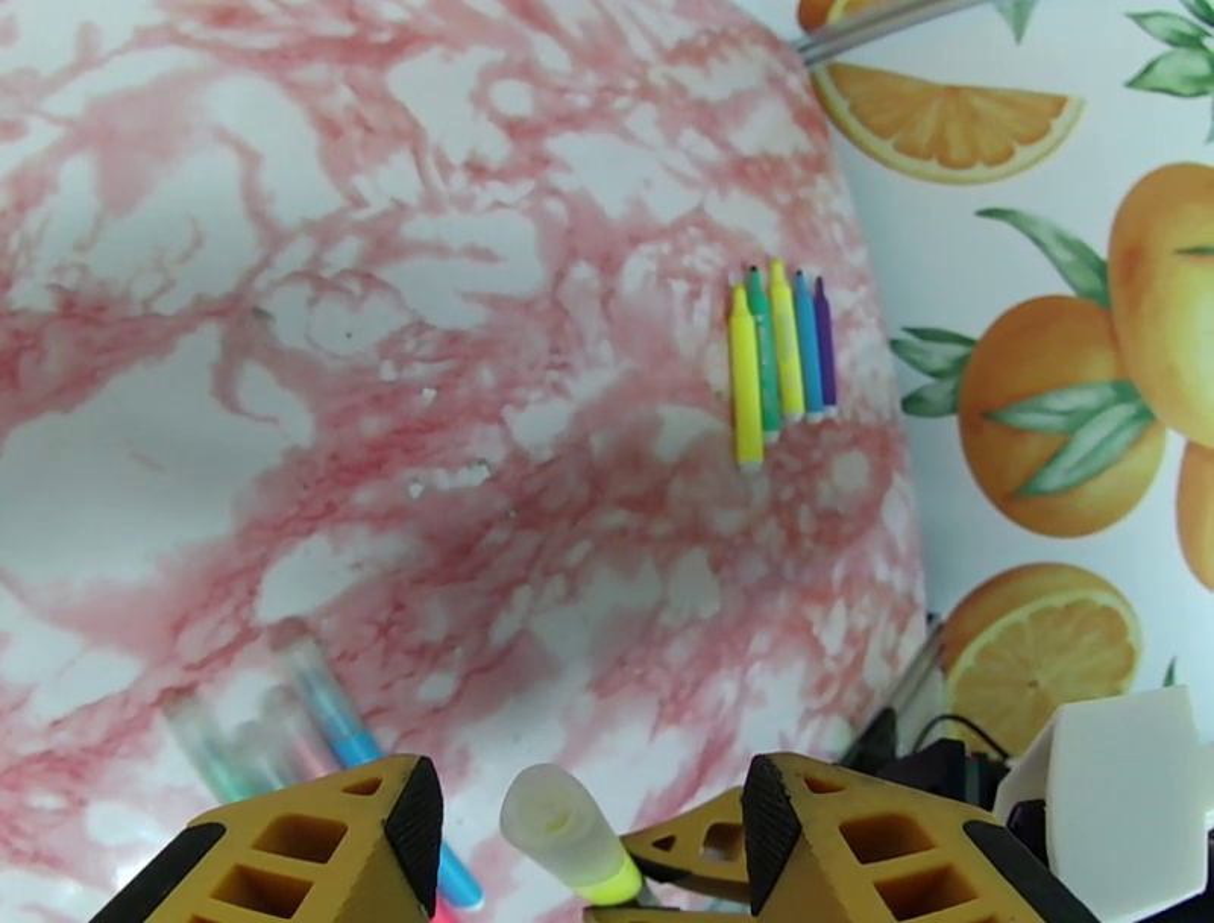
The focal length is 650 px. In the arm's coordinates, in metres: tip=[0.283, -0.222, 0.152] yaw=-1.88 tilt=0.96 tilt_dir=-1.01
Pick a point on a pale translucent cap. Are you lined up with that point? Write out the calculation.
Pale translucent cap: pixel (554, 822)
Going straight down, the gripper lands at: (303, 672)
Gap right in the picture ≈ 0.001 m
Gap up in the picture ≈ -0.010 m
Picture right, in the arm's axes = (cos(yaw), sin(yaw)) = (cos(-1.88), sin(-1.88)) = (-0.304, -0.953)
Picture up, in the arm's axes = (-sin(yaw), cos(yaw)) = (0.953, -0.304)
Move = gap right * picture right + gap up * picture up = 0.001 * (-0.304, -0.953) + (-0.010) * (0.953, -0.304) = (-0.010, 0.002) m
Goal = tip + move = (0.283, -0.222) + (-0.010, 0.002) = (0.273, -0.220) m
Distance to move = sqrt((-0.010)^2 + 0.002^2) = 0.010 m
Lined up (within 0.02 m)? 0.010 < 0.02, so yes
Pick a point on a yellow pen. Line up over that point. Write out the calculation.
Yellow pen: pixel (782, 293)
Going straight down, the gripper lands at: (303, 672)
Gap right in the picture ≈ 0.304 m
Gap up in the picture ≈ 0.238 m
Picture right, in the arm's axes = (cos(yaw), sin(yaw)) = (cos(-1.88), sin(-1.88)) = (-0.304, -0.953)
Picture up, in the arm's axes = (-sin(yaw), cos(yaw)) = (0.953, -0.304)
Move = gap right * picture right + gap up * picture up = 0.304 * (-0.304, -0.953) + 0.238 * (0.953, -0.304) = (0.134, -0.362) m
Goal = tip + move = (0.283, -0.222) + (0.134, -0.362) = (0.417, -0.584) m
Distance to move = sqrt(0.134^2 + (-0.362)^2) = 0.386 m
Lined up to begin with (within 0.02 m)? 0.386 >= 0.02, so no
